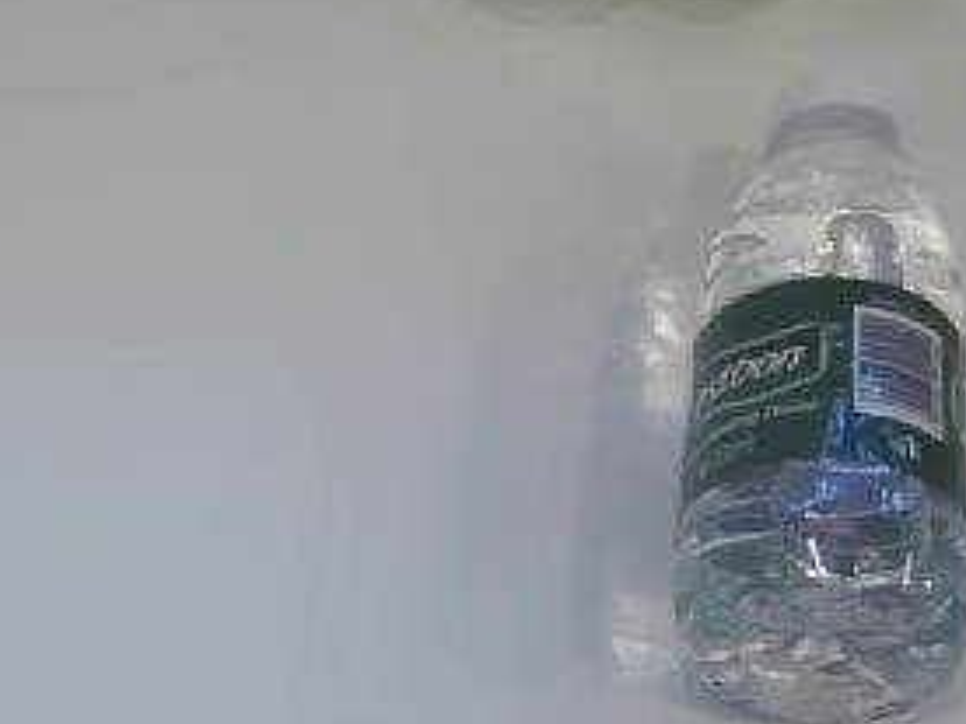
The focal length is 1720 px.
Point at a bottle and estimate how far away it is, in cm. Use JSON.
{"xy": [824, 557], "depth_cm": 34.0}
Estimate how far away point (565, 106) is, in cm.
50.3
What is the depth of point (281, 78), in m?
0.512
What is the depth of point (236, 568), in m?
0.405
